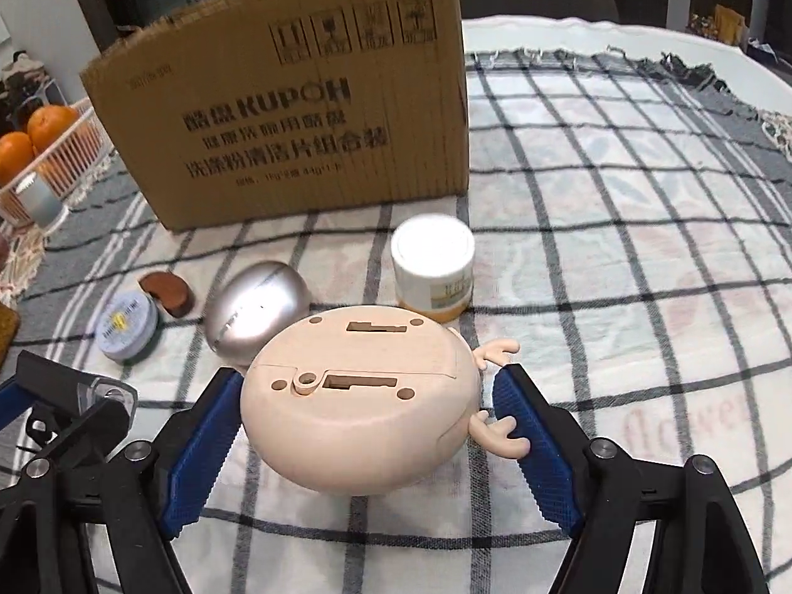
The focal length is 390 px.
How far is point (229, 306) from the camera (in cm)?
19.0
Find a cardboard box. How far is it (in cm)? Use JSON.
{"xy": [311, 88], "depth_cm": 18.8}
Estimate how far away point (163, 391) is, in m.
0.195
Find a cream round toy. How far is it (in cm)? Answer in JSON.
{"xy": [356, 400], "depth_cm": 9.1}
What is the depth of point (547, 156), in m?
0.264
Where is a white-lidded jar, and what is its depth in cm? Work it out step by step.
Pixel: (429, 247)
Opposite edges: (393, 267), (472, 267)
Span in pixels = 472 - 393 = 79 px
True span ≈ 3.5 cm
Depth = focal length · true span / span in pixels = 390 · 3.5 / 79 = 17.3 cm
